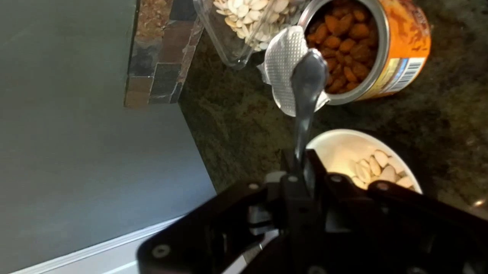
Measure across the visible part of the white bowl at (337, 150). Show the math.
Actual size ≈ 8.4 cm
Edge pixels: (315, 137), (422, 189)
Size in the image = √((422 - 315)² + (189 - 137)²) = 119 px
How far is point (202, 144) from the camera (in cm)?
57.2
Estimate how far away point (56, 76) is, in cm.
47.2
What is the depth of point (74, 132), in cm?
60.8
